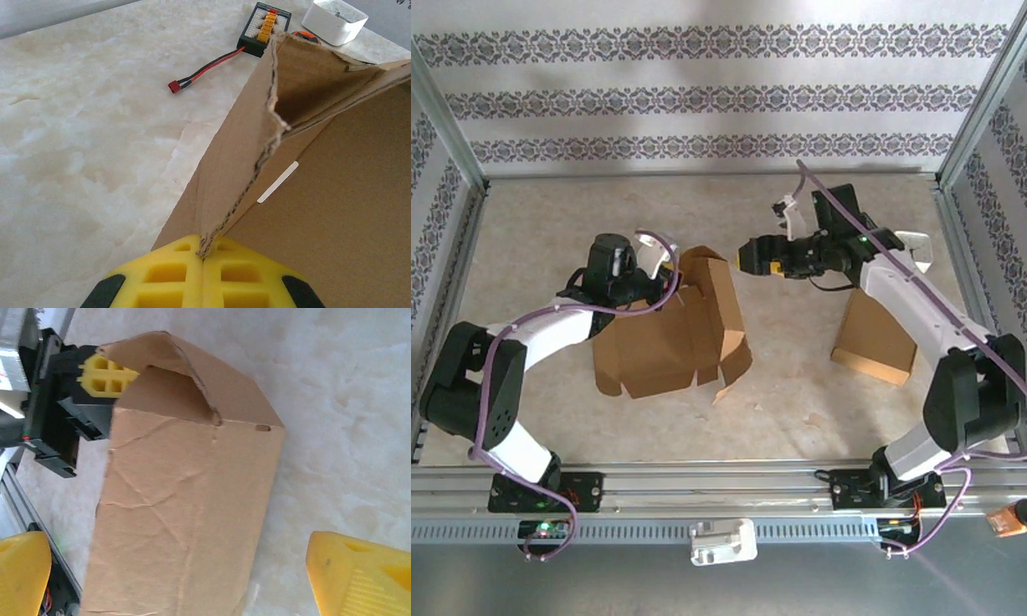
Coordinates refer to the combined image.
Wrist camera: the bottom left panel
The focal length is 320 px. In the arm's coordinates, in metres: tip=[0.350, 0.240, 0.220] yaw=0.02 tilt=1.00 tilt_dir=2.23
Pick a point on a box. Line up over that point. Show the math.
Box: at (184, 497)
Going straight down, the gripper lands at: (366, 530)
Offset right in the image: about -0.031 m
Offset up in the image: about 0.019 m
Image right, in the arm's axes = (cos(yaw), sin(yaw)) = (cos(0.02), sin(0.02)) = (1.000, 0.020)
Image up, in the arm's axes = (-sin(yaw), cos(yaw)) = (-0.020, 1.000)
Move = offset right * image right + offset up * image up = -0.031 * (1.000, 0.020) + 0.019 * (-0.020, 1.000) = (-0.031, 0.018) m
Goal = tip + move = (0.350, 0.240) + (-0.031, 0.018) = (0.319, 0.258) m
Length of the move = sqrt((-0.031)^2 + 0.018^2) = 0.036 m
Lined up before moving (within 0.02 m)? 0.036 >= 0.02, so no
